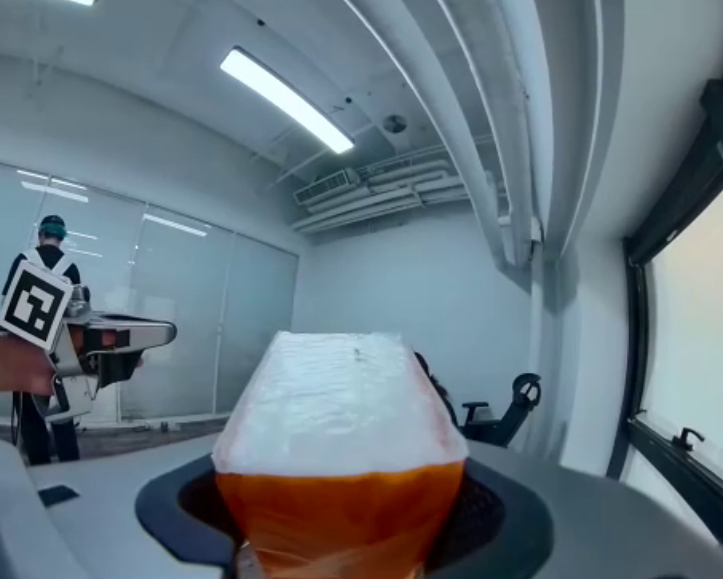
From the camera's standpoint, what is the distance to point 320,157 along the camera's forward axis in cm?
289.3

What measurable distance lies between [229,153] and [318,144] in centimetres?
120.5

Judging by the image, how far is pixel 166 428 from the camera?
5.939 feet

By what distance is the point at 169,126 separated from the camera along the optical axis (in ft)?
6.81

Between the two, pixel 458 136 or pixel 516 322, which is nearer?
pixel 458 136

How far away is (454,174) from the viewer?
7.346 feet

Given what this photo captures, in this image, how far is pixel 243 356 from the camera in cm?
279.8

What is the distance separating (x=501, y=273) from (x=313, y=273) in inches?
97.62

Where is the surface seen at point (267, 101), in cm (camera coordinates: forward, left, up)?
(203.8, 91.3, 194.1)

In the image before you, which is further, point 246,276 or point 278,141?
point 246,276

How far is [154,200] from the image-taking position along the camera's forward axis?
2.02 meters

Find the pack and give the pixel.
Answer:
(337, 471)

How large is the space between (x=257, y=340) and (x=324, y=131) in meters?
2.55

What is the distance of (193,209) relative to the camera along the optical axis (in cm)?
239.0

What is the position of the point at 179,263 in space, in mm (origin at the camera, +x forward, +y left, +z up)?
(2261, 1995, 319)

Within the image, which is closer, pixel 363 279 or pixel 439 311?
pixel 439 311

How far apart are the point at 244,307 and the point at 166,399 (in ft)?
4.76

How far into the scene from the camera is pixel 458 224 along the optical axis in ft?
8.26
